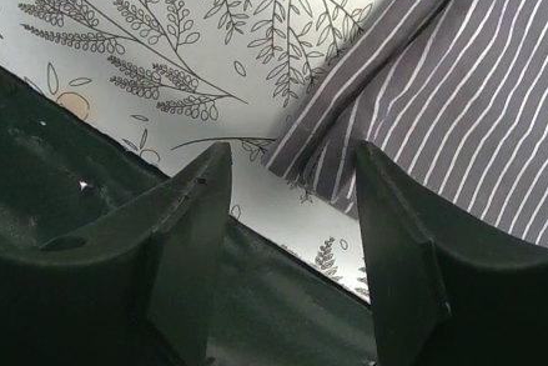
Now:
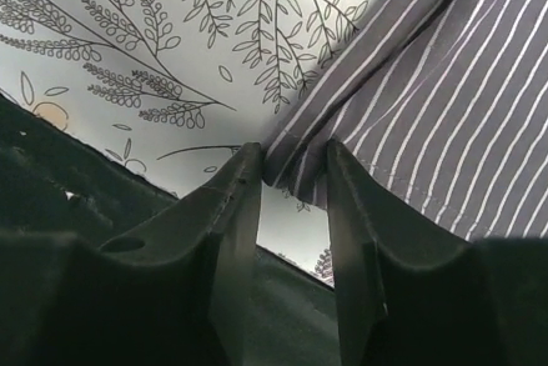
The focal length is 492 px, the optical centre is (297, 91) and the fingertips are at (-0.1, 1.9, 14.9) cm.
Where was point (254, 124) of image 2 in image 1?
[263, 117]
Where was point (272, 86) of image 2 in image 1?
[282, 81]
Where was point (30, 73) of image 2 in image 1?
[57, 64]
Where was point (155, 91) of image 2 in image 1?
[173, 84]
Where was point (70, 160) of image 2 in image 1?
[86, 150]
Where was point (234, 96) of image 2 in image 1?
[246, 90]
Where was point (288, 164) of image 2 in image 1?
[299, 156]
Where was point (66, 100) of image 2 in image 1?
[89, 91]
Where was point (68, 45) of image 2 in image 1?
[94, 38]
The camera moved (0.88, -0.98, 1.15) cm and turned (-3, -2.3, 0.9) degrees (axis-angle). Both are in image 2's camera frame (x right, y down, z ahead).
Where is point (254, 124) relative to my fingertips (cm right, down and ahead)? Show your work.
In image 1: (263, 117)
Lens distortion: small
Without the rotation = (263, 117) rotated by (3, 2.3, -0.9) degrees = (283, 92)
Parallax in y = 92 - 124 = -32 px
Pixels from centre = 92 - 91 = 1 px
Depth = (focal length * move down - pixels from centre * move ahead) / parallax = (492 * (-0.98) - 1 * 1.15) / (-32) = (-482.16 - 1.15) / (-32) = -483.31 / (-32) = 15.1 cm
Right of the camera = (x - centre x) * depth / focal length = (254 - 297) * 15.1 / 492 = -1.3 cm
Down from the camera = (y - centre y) * depth / focal length = (124 - 91) * 15.1 / 492 = 1.0 cm
From the fingertips = (right, down, depth) - fingertips = (-1.3, 1.0, 15.1) - (-0.1, 1.9, 14.9) = (-1.2, -0.9, 0.2) cm
Is that point where the fingertips would close? maybe
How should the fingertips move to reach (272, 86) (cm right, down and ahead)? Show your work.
In image 1: (282, 81)
Lens distortion: small
Without the rotation = (282, 81) rotated by (3, 2.3, -0.9) degrees = (301, 55)
Parallax in y = 55 - 86 = -31 px
Pixels from centre = 55 - 91 = -36 px
Depth = (focal length * move down - pixels from centre * move ahead) / parallax = (492 * (-0.98) - (-36) * 1.15) / (-31) = (-482.16 - (-41.4)) / (-31) = -440.76 / (-31) = 14.2 cm
Right of the camera = (x - centre x) * depth / focal length = (272 - 297) * 14.2 / 492 = -0.7 cm
Down from the camera = (y - centre y) * depth / focal length = (86 - 91) * 14.2 / 492 = -0.1 cm
From the fingertips = (right, down, depth) - fingertips = (-0.7, -0.1, 14.2) - (-0.1, 1.9, 14.9) = (-0.6, -2.0, -0.7) cm
Is that point where the fingertips would close? no
